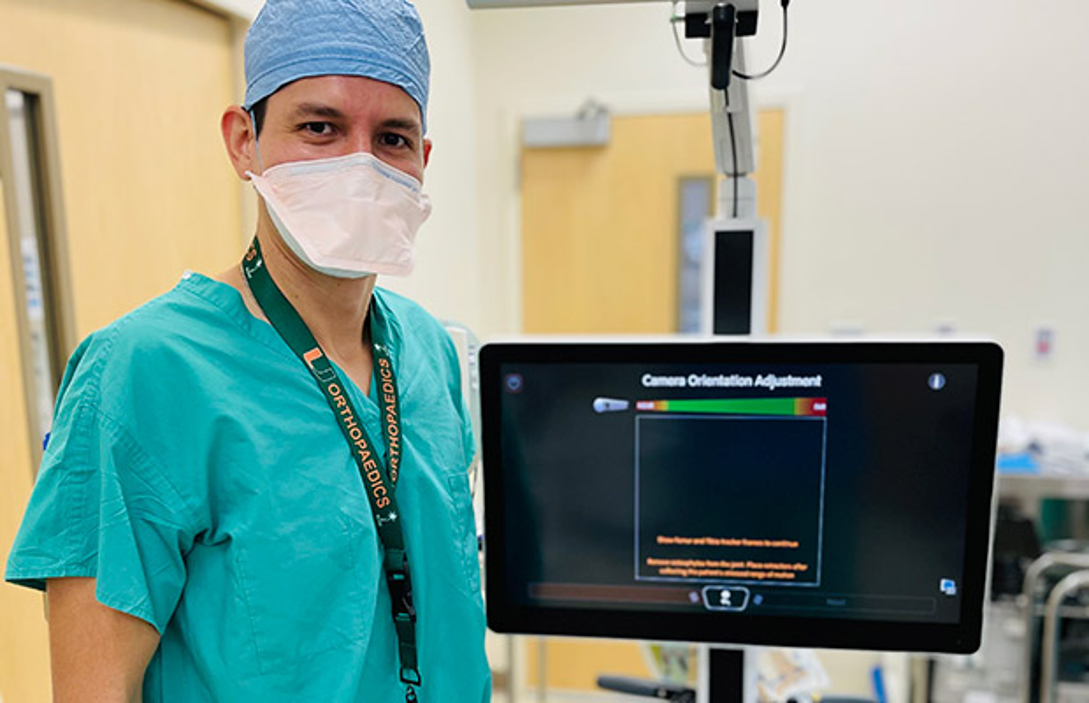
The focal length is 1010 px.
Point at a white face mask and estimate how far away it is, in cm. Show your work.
Location: (346, 213)
Opposite edges: (253, 187), (415, 234)
Size in pixels = √((415 - 253)² + (234 - 187)²) = 169 px
Physical size ≈ 16.1 cm
Distance = focal length × physical size / size in pixels = 1010 × 16.1 / 169 = 96.2 cm
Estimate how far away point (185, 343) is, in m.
0.913
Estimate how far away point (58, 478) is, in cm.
85.3
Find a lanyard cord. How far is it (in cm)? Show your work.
Location: (359, 445)
Opposite edges: (257, 241), (415, 698)
Size in pixels = √((415 - 257)² + (698 - 241)²) = 484 px
Physical size ≈ 47.1 cm
Distance = focal length × physical size / size in pixels = 1010 × 47.1 / 484 = 98.3 cm
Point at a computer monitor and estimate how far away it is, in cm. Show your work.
Location: (742, 491)
Opposite edges: (485, 487), (991, 494)
Size in pixels = √((991 - 485)² + (494 - 487)²) = 506 px
Physical size ≈ 50.5 cm
Distance = focal length × physical size / size in pixels = 1010 × 50.5 / 506 = 100.8 cm
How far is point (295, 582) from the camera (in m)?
0.912
